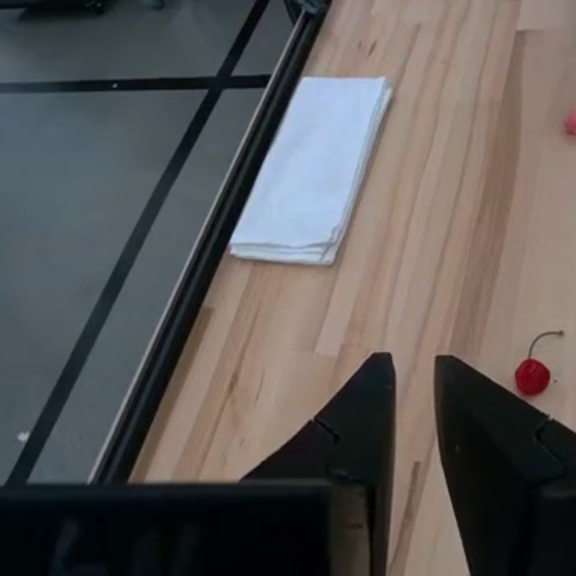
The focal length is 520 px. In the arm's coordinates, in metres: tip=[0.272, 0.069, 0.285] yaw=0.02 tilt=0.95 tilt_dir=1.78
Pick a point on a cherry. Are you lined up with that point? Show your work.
Cherry: at (535, 376)
Spot straight below the gripper: (495, 552)
Error right in the picture ≈ 0.044 m
Error up in the picture ≈ 0.114 m
Picture right, in the arm's axes = (cos(yaw), sin(yaw)) = (cos(0.02), sin(0.02)) = (1.000, 0.020)
Picture up, in the arm's axes = (-sin(yaw), cos(yaw)) = (-0.020, 1.000)
Move = error right × picture right + error up × picture up = 0.044 × (1.000, 0.020) + 0.114 × (-0.020, 1.000) = (0.042, 0.115) m
Target = tip + move = (0.272, 0.069) + (0.042, 0.115) = (0.314, 0.184) m
Distance to move = √(0.042² + 0.115²) = 0.122 m
Lined up (within 0.02 m)? 0.122 ≥ 0.02, so no
